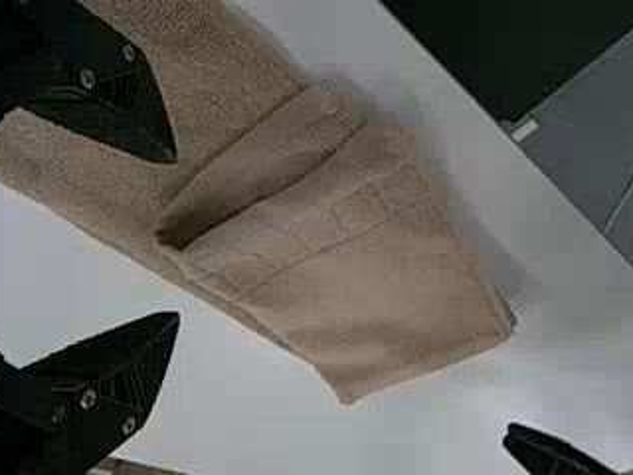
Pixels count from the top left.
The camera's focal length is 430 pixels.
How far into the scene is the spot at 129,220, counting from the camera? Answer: Around 283 mm.
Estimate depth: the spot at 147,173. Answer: Around 264 mm.
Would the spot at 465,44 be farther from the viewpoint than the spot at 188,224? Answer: Yes.
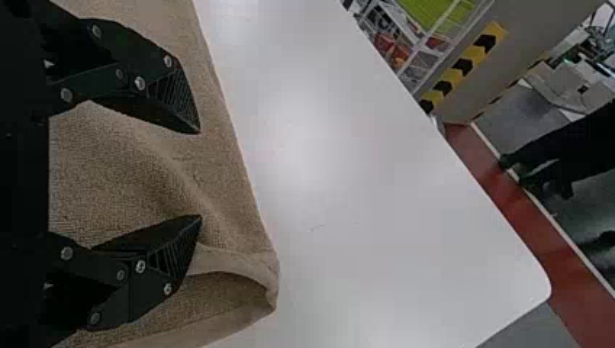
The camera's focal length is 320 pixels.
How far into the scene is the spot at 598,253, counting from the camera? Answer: Around 2392 mm.
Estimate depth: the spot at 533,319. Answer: Around 1598 mm.
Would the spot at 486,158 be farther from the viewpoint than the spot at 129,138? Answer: Yes.
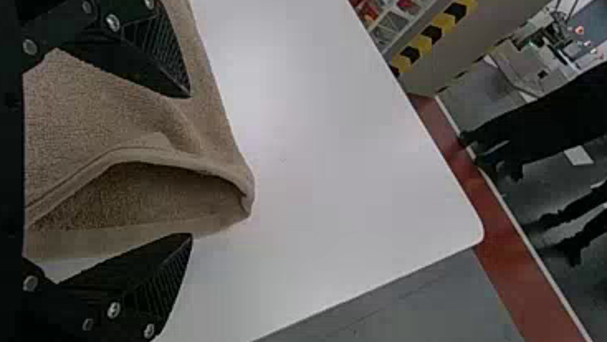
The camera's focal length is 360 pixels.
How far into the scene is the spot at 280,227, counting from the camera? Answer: Around 300 mm.
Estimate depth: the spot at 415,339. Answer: Around 1432 mm.
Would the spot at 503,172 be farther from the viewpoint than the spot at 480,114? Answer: No.
